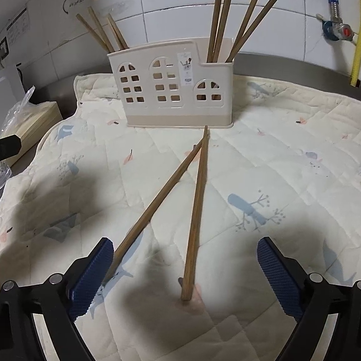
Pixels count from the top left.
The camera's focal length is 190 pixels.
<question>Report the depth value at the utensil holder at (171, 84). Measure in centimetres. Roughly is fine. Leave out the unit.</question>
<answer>26</answer>
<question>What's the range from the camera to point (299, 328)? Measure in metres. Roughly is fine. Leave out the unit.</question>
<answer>0.04</answer>
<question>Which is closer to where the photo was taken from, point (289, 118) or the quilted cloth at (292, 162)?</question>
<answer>quilted cloth at (292, 162)</answer>
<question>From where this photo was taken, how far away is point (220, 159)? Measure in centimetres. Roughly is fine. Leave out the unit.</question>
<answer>24</answer>
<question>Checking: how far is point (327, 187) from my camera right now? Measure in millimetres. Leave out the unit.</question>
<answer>181</answer>
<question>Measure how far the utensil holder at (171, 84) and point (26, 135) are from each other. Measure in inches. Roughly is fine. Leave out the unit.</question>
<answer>16</answer>
